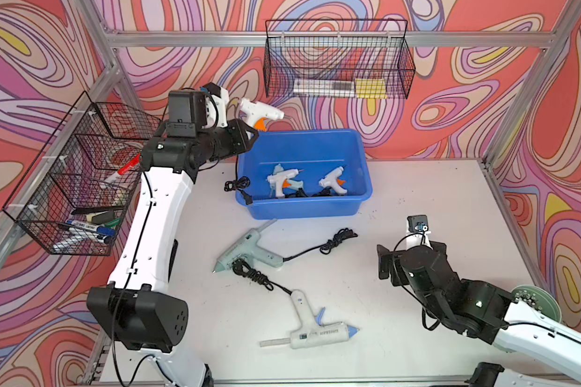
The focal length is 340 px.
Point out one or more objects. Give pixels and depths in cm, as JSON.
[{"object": "clear box in basket", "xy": [328, 87], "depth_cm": 83.7}, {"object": "large mint glue gun", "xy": [249, 246], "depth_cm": 98.0}, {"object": "large white blue glue gun", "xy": [310, 332], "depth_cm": 81.5}]
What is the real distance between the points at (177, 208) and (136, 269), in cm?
10.3
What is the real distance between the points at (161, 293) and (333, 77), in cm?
79.5
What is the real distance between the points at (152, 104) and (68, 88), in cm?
29.0
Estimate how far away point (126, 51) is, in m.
0.95
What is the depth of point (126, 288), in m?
0.44
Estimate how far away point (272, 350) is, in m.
0.83
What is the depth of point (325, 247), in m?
0.99
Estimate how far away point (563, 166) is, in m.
0.90
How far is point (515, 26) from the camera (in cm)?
91.4
